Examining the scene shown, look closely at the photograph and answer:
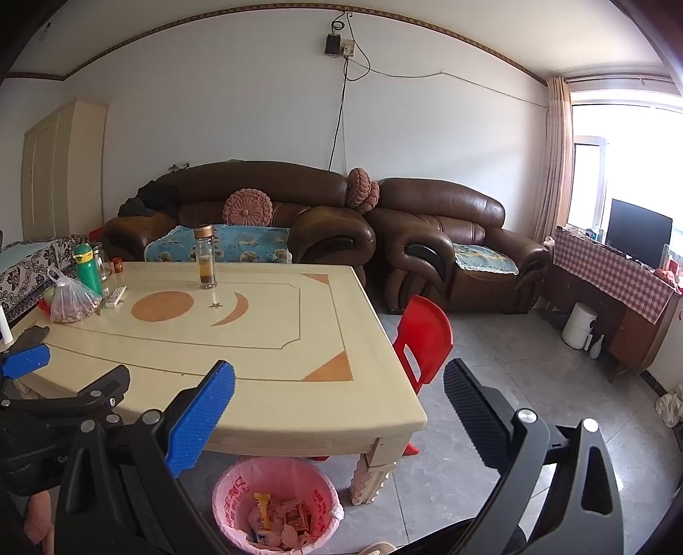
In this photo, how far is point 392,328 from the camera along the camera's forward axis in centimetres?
155.2

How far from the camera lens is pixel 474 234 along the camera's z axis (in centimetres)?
204.6

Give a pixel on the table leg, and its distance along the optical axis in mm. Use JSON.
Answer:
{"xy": [370, 478], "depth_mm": 493}

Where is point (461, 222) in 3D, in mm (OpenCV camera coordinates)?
(1071, -578, 2063)

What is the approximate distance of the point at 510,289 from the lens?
1.648 meters

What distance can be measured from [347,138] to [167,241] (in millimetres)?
1635

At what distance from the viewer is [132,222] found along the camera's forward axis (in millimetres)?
1297

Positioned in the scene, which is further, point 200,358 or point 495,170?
point 495,170

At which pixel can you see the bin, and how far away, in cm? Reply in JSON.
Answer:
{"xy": [278, 503], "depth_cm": 54.5}

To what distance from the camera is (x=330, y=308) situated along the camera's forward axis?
748 millimetres

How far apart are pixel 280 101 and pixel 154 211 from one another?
53.49 inches

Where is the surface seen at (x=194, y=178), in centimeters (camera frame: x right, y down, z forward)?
(-115.5, -88.3, 174.1)

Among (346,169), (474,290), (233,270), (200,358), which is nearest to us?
(200,358)

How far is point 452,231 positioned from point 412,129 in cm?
99.4

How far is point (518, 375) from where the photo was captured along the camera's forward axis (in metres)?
1.153

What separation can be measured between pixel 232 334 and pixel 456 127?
258.3 centimetres

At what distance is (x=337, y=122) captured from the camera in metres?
1.915

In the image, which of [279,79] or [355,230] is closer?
[355,230]

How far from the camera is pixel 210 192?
1.775 m
